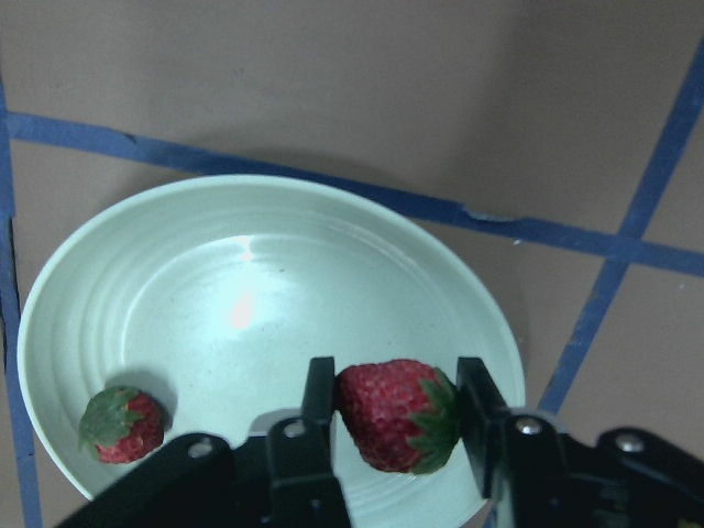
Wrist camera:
**Question:** left or right of the gripper, the plate seen at (x=275, y=320)?
**Answer:** left

**Question:** Determine the axial distance between the fingertips and the plate seen at (x=275, y=320). Measure in mm. Just the number.
**Answer:** 50

**Question:** How distant is the strawberry seen at (x=397, y=416) from the gripper fingertips, in mm? Just the number.
**Answer:** 27

